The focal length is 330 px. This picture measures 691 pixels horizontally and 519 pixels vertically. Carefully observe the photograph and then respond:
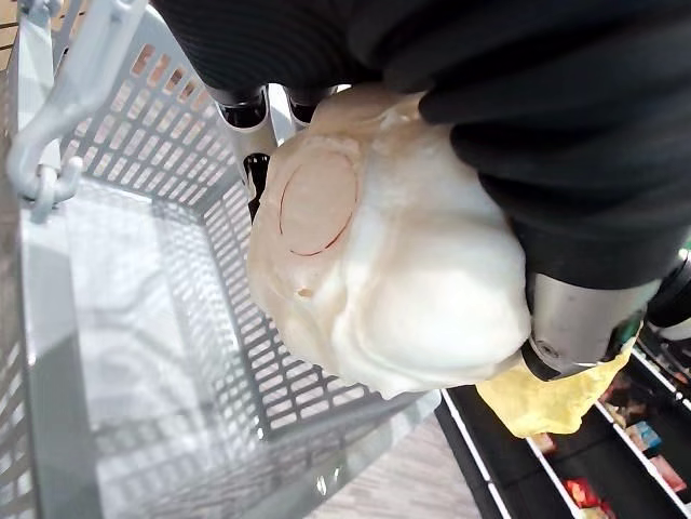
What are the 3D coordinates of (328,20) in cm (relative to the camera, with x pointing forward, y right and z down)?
(6.8, -0.5, -5.2)

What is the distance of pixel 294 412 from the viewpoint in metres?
0.336

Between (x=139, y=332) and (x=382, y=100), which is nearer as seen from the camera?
(x=382, y=100)

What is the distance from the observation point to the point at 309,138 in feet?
0.284

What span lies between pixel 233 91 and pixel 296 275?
6.0 cm

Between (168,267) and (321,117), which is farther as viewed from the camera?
(168,267)

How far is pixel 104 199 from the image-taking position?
33.3 centimetres

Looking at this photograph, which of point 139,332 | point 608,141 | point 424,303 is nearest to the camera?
point 608,141

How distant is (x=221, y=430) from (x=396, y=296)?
1.063 feet

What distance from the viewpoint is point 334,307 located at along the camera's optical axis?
0.078 m

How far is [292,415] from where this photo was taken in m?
0.336

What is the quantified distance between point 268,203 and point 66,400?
0.383 feet

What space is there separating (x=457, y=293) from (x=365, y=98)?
0.054 m

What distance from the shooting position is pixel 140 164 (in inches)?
13.36

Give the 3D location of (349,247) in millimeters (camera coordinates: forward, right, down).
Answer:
(74, -1, -5)

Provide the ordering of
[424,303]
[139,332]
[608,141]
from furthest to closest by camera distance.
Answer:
[139,332] > [424,303] > [608,141]

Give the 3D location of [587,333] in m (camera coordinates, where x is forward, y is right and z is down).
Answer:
(0.075, 0.053, 0.015)

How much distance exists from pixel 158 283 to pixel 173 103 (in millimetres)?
177

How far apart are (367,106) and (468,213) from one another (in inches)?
1.49

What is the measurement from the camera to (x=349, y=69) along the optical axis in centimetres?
8.3

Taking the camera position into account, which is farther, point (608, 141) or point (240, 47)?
point (240, 47)

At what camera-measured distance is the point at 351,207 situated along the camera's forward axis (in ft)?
0.246

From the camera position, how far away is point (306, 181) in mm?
84
